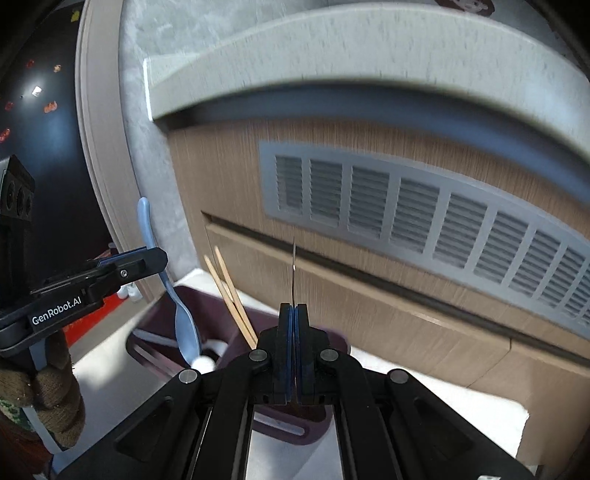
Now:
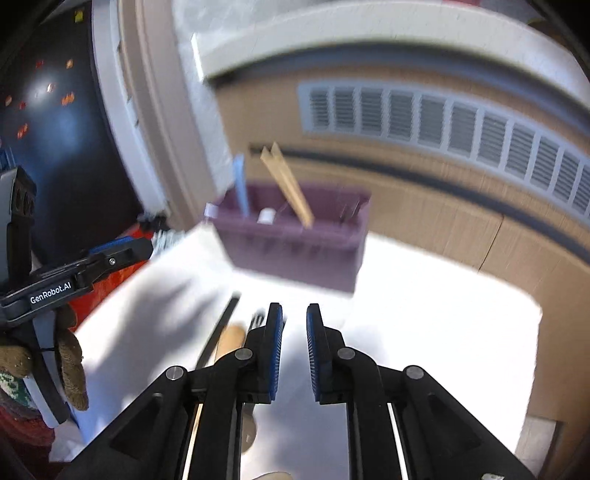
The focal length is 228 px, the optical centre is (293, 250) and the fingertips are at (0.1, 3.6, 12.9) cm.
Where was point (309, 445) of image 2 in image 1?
out of view
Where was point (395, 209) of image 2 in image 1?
[381, 327]
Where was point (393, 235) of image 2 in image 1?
[375, 352]
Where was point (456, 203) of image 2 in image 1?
[452, 324]
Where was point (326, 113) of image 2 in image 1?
[293, 190]
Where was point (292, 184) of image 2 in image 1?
[238, 310]
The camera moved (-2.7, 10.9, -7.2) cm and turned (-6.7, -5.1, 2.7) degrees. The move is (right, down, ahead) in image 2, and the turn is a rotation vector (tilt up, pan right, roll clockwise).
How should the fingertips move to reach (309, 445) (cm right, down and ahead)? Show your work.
Same point in image 1: out of view, so can't triangulate
Depth by eye: about 14.2 cm
Right of the camera: about 1.4 cm
Down from the camera: about 16.7 cm
Offset = (right, down, depth) - fingertips = (1.4, 16.7, 14.2) - (0.1, 3.6, 12.9) = (1.3, 13.1, 1.3) cm
If I closed now, would that point be between the fingertips? no
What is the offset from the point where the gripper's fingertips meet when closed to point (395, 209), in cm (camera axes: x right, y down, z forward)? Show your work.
Same point in image 1: (381, 327)
Lens distortion: too large to triangulate
Depth by eye: about 29.8 cm
Right of the camera: about 14.5 cm
Down from the camera: about -5.8 cm
Offset = (right, down, depth) - fingertips = (14.5, -5.8, 29.8) - (0.1, 3.6, 12.9) = (14.4, -9.4, 16.9) cm
If I closed now, would that point be between the fingertips? no
